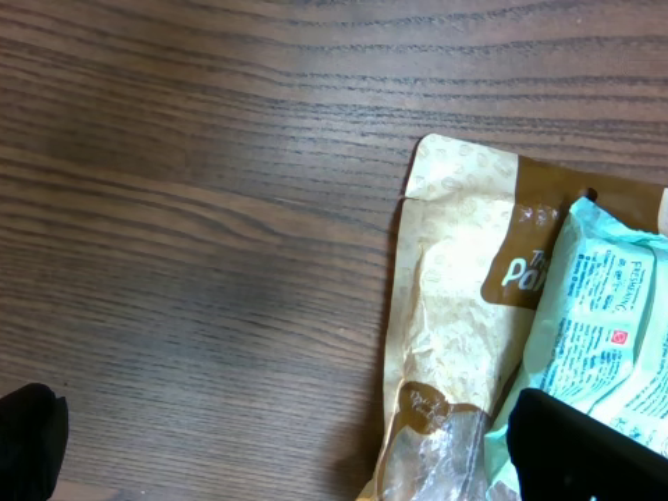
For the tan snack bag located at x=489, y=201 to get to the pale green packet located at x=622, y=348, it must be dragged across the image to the right.
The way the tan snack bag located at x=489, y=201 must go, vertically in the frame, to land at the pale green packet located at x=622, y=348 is down.
